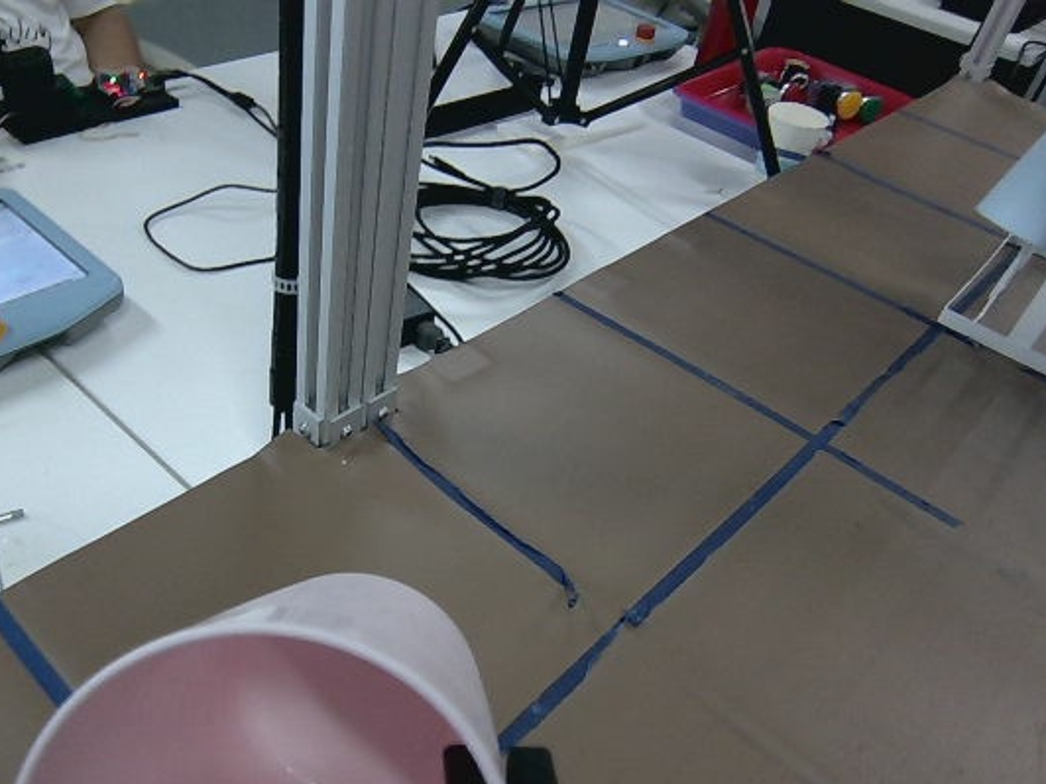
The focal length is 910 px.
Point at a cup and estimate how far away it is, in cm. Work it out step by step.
Position in the image: (799, 126)
Endpoints: (771, 135), (831, 125)
Size in pixels = √((831 − 771)² + (135 − 125)²) = 61 px
Actual size ≈ 7.2 cm
Distance = focal length × actual size ÷ size in pixels = 910 × 7.2 ÷ 61 = 107.4 cm
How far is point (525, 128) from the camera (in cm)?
116.8
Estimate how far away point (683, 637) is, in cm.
50.9
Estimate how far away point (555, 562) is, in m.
0.538
